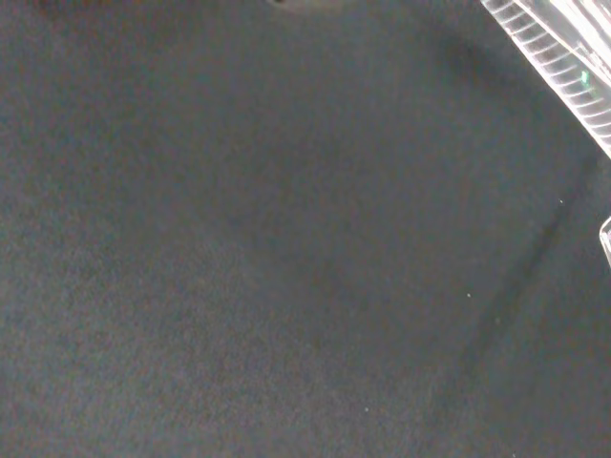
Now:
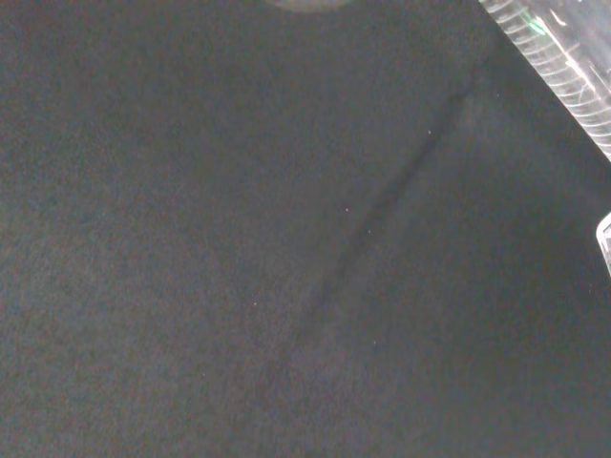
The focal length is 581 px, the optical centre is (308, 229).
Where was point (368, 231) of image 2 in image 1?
[495, 320]
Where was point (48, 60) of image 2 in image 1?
[143, 153]
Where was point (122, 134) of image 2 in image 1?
[218, 223]
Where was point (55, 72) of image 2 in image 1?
[151, 164]
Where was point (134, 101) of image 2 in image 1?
[229, 189]
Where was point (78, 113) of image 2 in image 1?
[173, 204]
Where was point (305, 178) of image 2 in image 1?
[417, 261]
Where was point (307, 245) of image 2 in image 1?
[424, 339]
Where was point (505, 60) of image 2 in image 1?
out of view
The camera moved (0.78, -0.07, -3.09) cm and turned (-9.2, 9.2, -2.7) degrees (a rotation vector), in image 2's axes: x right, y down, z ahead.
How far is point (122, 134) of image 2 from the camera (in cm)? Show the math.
In image 1: (218, 223)
Lens distortion: small
Without the rotation = (218, 223) rotated by (9.2, -9.2, 2.7) degrees = (119, 120)
Parallax in y = 120 - 134 = -14 px
Pixels from centre = 120 - 229 = -109 px
Depth = (focal length * move down - pixels from centre * move ahead) / parallax = (581 * (-0.07) - (-109) * (-3.09)) / (-14) = (-40.67 - 336.81) / (-14) = -377.48 / (-14) = 27.0 cm
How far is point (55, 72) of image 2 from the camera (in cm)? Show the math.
In image 1: (151, 164)
Lens distortion: small
Without the rotation = (151, 164) rotated by (9.2, -9.2, 2.7) degrees = (44, 49)
Parallax in y = 49 - 72 = -23 px
Pixels from centre = 49 - 229 = -180 px
Depth = (focal length * move down - pixels from centre * move ahead) / parallax = (581 * (-0.07) - (-180) * (-3.09)) / (-23) = (-40.67 - 556.2) / (-23) = -596.87 / (-23) = 26.0 cm
